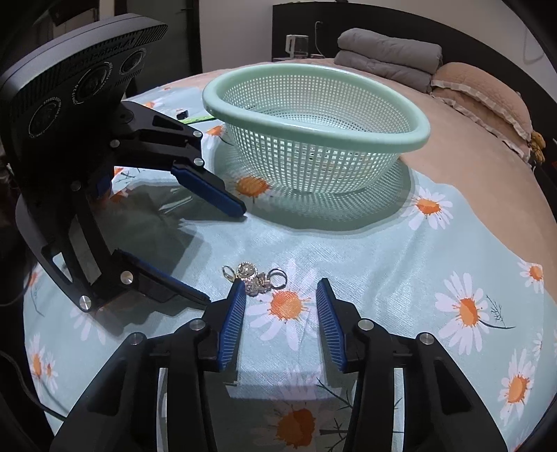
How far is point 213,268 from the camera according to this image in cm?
13.4

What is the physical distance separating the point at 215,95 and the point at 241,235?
10.9cm

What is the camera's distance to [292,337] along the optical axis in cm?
10.7

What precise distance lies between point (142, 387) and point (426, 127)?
228 mm

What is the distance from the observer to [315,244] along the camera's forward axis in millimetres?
145

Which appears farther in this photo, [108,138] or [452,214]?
[452,214]

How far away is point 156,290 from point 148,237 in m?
0.07

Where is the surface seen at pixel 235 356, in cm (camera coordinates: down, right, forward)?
(6.6, -2.2, 9.8)

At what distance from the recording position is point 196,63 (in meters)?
1.32

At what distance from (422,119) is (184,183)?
7.96 inches

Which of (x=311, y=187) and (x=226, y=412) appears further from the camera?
(x=311, y=187)

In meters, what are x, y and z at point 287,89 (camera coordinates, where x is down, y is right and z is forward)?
(-0.186, 0.013, 0.236)

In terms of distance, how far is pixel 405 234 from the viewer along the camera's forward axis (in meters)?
0.14

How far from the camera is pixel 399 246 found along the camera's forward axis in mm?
139

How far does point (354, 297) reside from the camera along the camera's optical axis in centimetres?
12.0

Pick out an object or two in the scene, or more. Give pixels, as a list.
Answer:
- beige bed (469, 146)

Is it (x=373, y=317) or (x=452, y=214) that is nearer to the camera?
(x=373, y=317)

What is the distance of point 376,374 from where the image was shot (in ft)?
0.17
